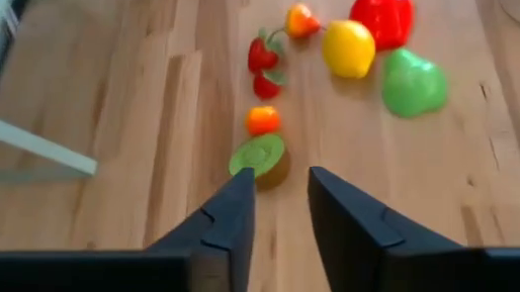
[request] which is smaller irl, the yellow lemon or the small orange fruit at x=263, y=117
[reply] The small orange fruit.
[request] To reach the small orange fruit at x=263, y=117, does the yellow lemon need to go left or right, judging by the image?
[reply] Left.
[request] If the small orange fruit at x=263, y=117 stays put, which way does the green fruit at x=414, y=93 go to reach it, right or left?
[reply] Left.
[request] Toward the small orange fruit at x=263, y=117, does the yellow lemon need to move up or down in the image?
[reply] Down.
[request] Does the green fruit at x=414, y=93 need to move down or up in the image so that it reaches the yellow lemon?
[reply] Up.
